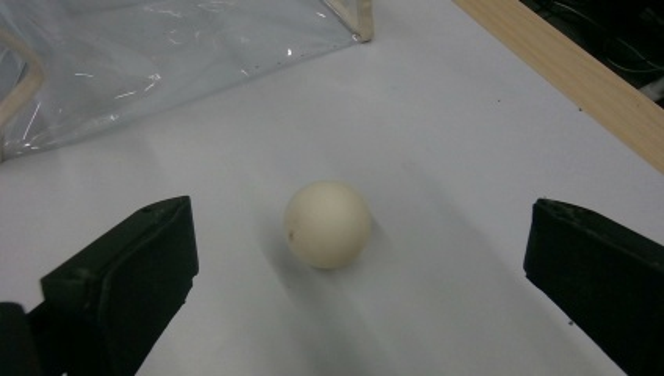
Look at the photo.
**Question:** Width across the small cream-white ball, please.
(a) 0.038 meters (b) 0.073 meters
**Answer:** (a) 0.038 meters

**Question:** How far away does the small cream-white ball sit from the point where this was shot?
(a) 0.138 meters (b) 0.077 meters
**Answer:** (a) 0.138 meters

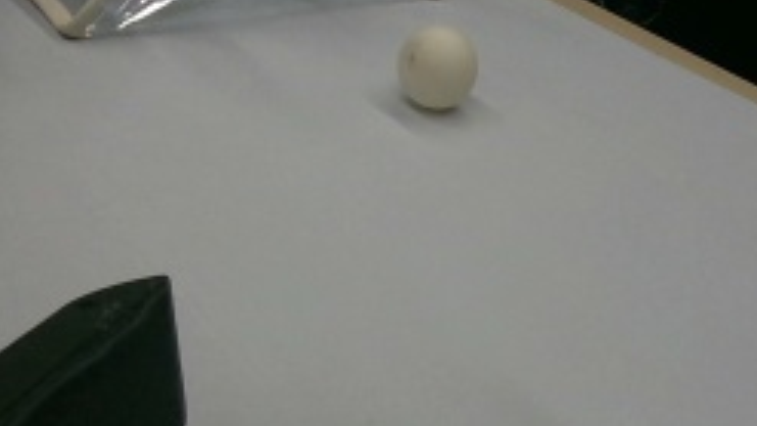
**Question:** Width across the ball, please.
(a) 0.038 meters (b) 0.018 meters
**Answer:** (a) 0.038 meters

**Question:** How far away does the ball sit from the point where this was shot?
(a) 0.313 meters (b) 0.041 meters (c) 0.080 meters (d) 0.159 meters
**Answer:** (a) 0.313 meters

